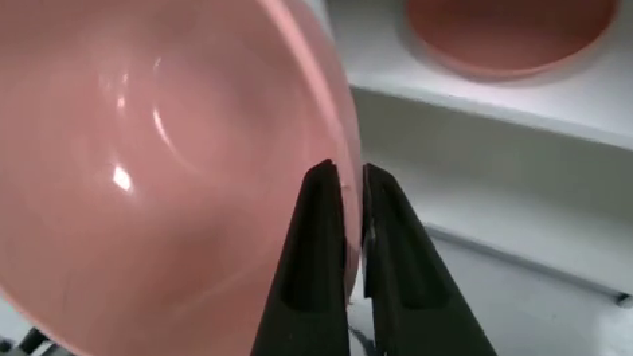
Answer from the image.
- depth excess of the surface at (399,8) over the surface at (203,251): 255 mm
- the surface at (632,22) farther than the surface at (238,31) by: 228 mm
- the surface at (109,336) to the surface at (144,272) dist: 25 mm
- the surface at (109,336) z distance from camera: 158 mm
